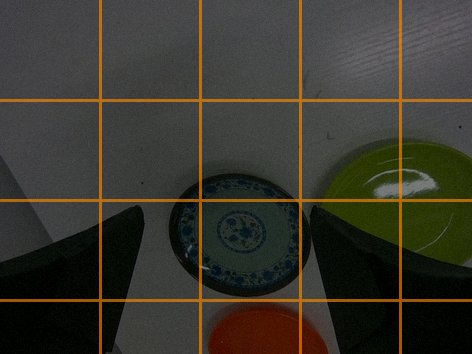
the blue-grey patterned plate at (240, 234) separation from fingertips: 173 millimetres.
